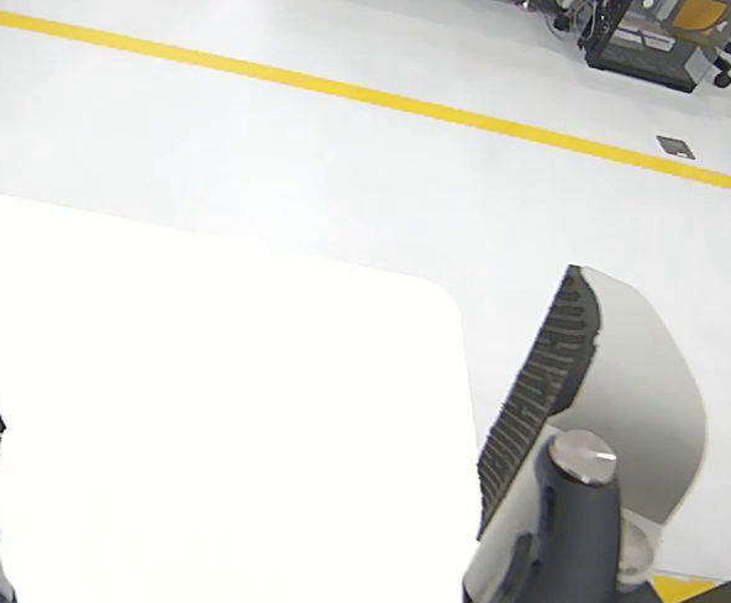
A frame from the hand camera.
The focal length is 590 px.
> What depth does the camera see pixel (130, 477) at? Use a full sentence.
From the viewpoint of this photo, pixel (130, 477) is 11.8in away.
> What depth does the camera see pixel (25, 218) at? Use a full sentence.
From the viewpoint of this photo, pixel (25, 218) is 15.7in away.
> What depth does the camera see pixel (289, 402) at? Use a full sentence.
From the viewpoint of this photo, pixel (289, 402) is 14.0in away.
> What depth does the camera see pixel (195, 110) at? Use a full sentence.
From the viewpoint of this photo, pixel (195, 110) is 65.9in away.
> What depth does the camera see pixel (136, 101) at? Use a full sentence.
From the viewpoint of this photo, pixel (136, 101) is 64.2in away.
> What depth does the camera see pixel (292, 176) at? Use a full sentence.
From the viewpoint of this photo, pixel (292, 176) is 62.3in away.
